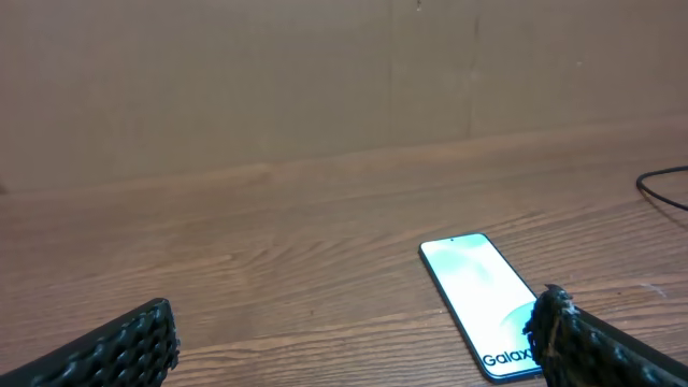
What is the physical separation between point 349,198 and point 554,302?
1.318ft

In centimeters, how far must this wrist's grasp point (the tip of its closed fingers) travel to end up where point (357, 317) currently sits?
22.3

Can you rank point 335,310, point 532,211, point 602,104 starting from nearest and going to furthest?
point 335,310, point 532,211, point 602,104

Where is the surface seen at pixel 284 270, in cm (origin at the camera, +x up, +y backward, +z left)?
(-7.9, -36.5, 6.3)

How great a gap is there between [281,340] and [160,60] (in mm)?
458

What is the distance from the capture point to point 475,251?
0.355m

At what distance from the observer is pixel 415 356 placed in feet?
0.879

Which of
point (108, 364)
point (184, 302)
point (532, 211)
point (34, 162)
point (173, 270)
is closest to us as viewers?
point (108, 364)

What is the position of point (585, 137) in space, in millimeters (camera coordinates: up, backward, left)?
(100, -602, -418)

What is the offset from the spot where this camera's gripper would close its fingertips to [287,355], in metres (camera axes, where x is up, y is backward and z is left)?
(-0.094, -0.182, 0.045)

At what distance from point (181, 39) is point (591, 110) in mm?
729

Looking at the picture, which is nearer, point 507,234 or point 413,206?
point 507,234

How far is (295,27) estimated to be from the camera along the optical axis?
528 millimetres

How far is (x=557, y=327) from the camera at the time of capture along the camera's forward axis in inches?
3.23

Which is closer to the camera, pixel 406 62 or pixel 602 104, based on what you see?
pixel 406 62

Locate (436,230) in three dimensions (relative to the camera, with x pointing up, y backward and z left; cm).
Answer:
(-4.2, -40.5, -10.6)

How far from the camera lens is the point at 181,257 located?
39.6 centimetres

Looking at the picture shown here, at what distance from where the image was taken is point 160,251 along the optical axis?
0.409 metres

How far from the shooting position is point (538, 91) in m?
0.625

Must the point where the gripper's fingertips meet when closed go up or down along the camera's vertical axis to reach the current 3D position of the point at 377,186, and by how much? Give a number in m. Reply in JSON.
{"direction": "up", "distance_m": 0.045}

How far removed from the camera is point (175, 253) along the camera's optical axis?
0.402m

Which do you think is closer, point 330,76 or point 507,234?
point 507,234

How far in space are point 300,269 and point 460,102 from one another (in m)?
0.429

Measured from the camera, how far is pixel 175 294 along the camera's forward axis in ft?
1.132

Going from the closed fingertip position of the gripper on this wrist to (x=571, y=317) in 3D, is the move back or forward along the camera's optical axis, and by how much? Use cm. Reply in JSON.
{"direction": "back", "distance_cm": 1.8}

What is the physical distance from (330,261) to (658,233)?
0.352 meters

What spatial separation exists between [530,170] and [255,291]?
42.1cm
